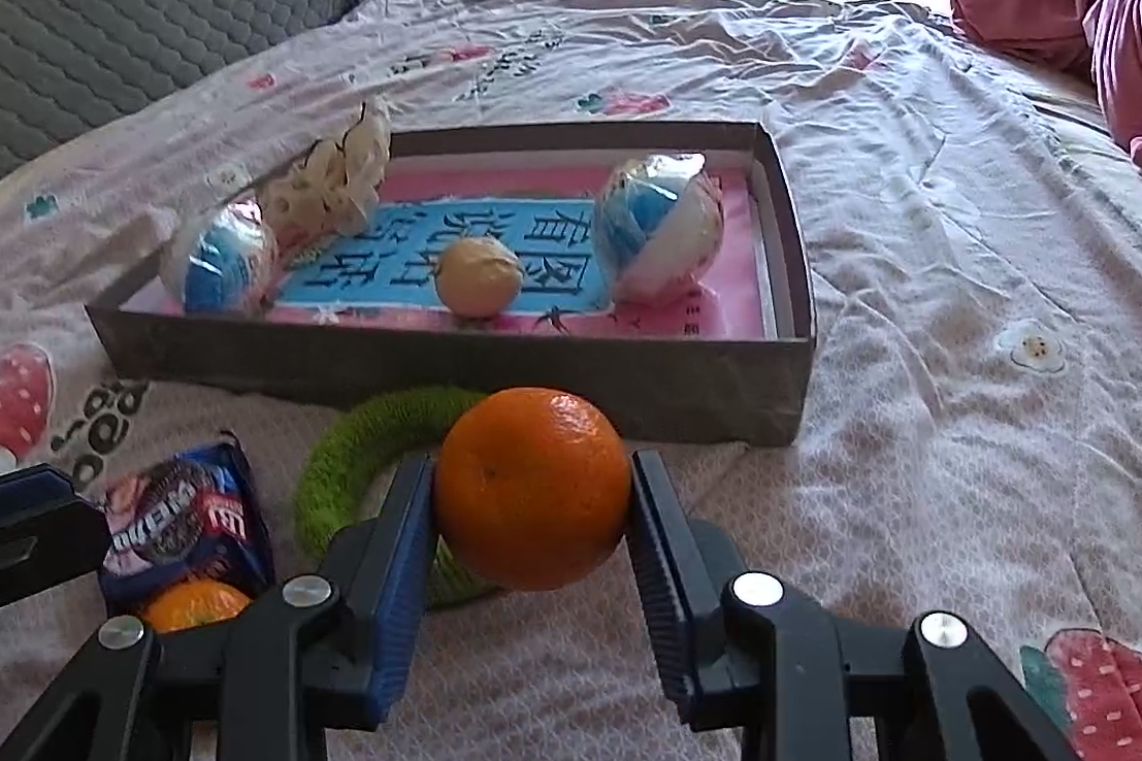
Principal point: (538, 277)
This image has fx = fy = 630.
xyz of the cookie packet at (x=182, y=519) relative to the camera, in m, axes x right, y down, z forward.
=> -0.104, 0.063, 0.159
